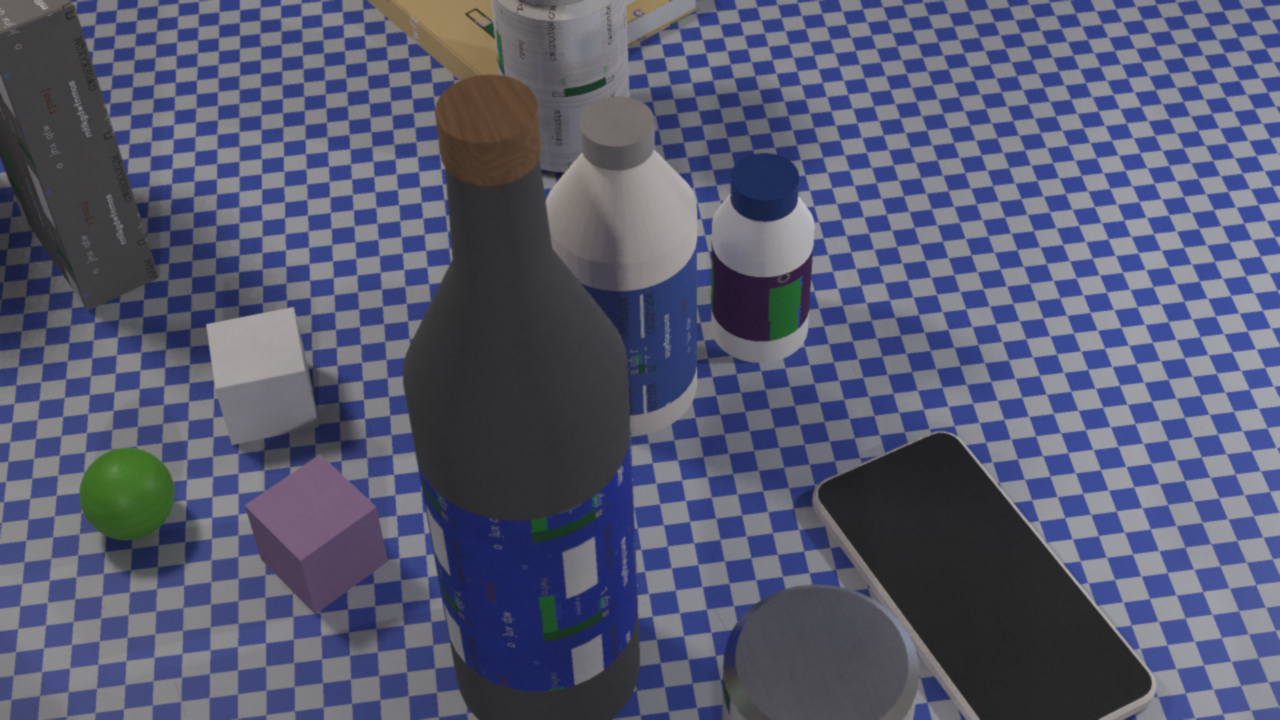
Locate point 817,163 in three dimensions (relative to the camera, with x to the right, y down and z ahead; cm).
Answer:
(9.1, -10.1, 97.1)

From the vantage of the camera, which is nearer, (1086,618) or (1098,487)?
(1086,618)

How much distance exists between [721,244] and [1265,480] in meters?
0.261

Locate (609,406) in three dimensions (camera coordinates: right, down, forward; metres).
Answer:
(-0.010, 0.015, 0.623)

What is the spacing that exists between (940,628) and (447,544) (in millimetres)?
222

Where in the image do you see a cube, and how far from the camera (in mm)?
[317,533], 775 mm

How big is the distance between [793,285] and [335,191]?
0.259 m

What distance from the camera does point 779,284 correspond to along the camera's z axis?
844mm

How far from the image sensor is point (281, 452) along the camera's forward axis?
2.801ft

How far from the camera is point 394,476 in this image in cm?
84.3

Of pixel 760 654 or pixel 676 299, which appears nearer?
pixel 760 654

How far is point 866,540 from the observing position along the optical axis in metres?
0.804

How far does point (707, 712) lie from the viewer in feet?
2.494

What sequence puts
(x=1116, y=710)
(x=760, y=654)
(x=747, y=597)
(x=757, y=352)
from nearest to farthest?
(x=760, y=654) → (x=1116, y=710) → (x=747, y=597) → (x=757, y=352)

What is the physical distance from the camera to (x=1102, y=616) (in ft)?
2.546

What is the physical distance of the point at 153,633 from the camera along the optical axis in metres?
0.791

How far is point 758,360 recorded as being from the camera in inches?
34.69

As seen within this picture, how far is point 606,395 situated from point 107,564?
11.89 inches
